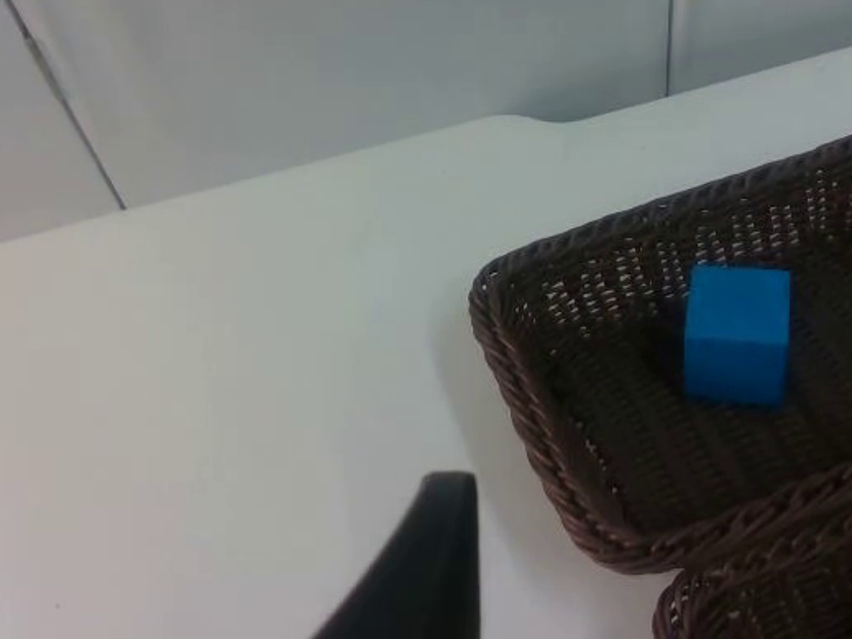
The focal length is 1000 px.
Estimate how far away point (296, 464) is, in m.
0.546
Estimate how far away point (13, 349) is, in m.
0.617
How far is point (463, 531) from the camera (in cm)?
12.0
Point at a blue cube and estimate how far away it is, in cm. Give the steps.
Position in the image: (736, 334)
Edges: (732, 401), (741, 268)
Span in pixels = √((741 − 732)² + (401 − 268)²) = 133 px
Real span ≈ 6.8 cm
Distance = focal length × real span ÷ span in pixels = 1000 × 6.8 ÷ 133 = 51.1 cm
